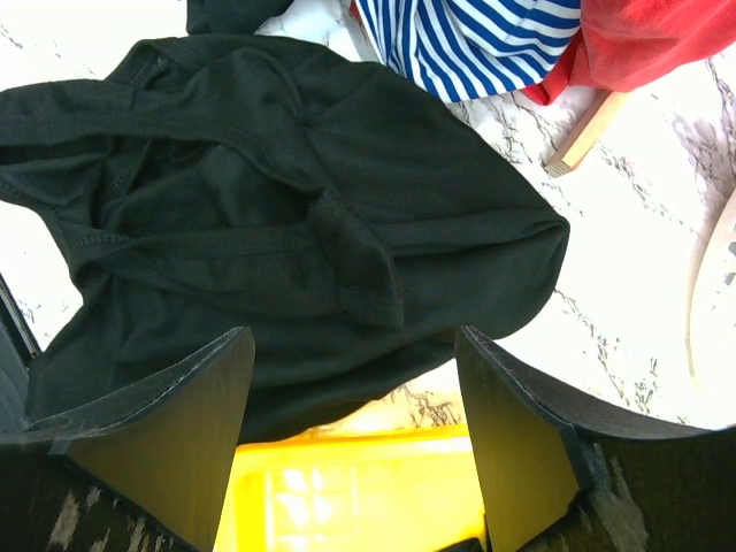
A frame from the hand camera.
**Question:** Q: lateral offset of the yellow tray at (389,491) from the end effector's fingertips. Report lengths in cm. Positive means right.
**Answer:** 1.8

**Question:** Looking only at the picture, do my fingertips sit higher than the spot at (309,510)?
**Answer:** yes

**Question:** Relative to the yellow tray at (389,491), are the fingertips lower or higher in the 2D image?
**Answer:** higher

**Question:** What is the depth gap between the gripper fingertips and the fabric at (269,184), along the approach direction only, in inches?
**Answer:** 4.1

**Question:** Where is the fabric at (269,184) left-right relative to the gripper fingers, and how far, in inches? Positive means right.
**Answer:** -1.8

